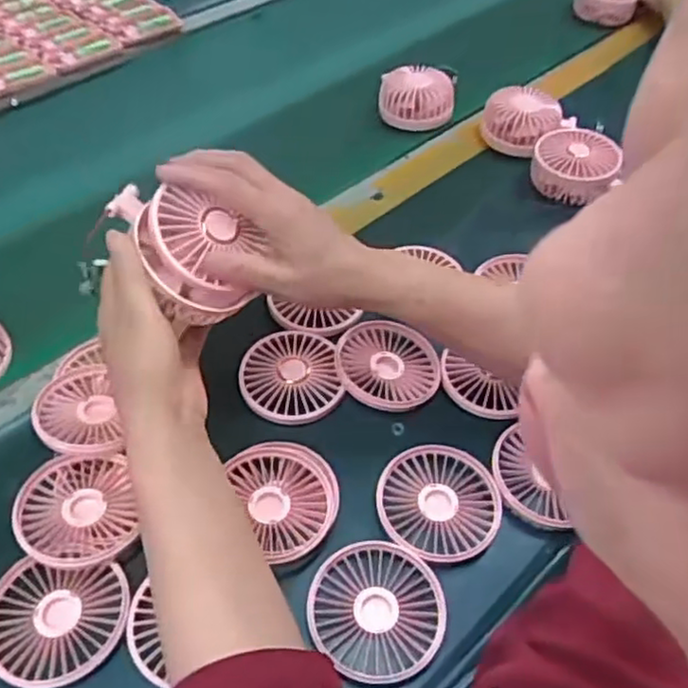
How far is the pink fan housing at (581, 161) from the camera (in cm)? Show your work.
Edge pixels: (530, 165), (622, 165)
Real span: about 9.8 cm
Span in the image = 622 - 530 = 92 px
Focal length: about 680 px
Distance from the camera = focal length * real span / span in the image = 680 * 9.8 / 92 = 72.4 cm
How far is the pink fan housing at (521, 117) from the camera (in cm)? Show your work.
Edge pixels: (480, 121), (562, 121)
Real span: about 9.3 cm
Span in the image = 562 - 480 = 82 px
Distance from the camera = focal length * real span / span in the image = 680 * 9.3 / 82 = 77.1 cm
